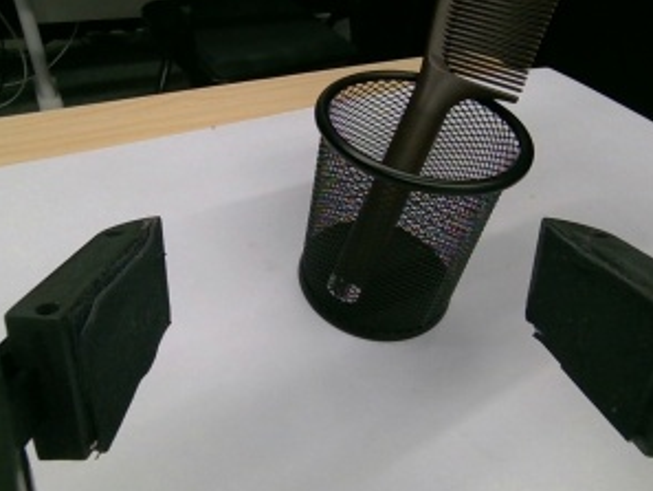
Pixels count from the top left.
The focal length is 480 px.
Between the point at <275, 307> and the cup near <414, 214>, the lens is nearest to the cup near <414, 214>.
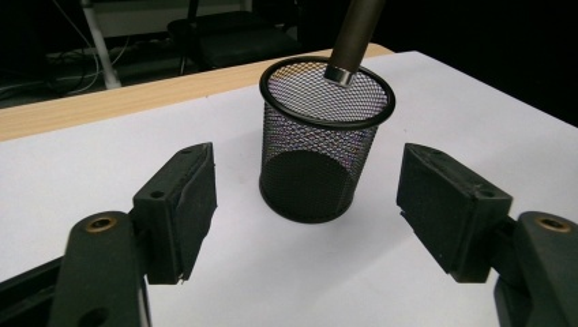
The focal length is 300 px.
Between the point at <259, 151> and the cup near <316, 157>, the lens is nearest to the cup near <316, 157>.
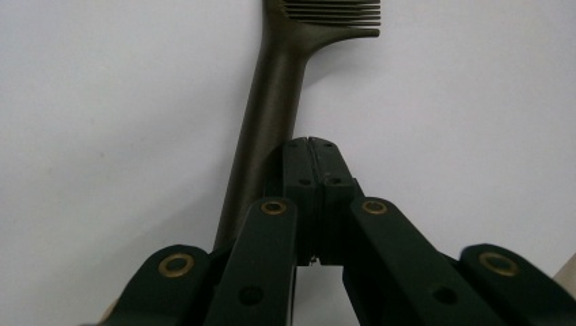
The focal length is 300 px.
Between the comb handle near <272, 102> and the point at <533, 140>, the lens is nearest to the comb handle near <272, 102>.
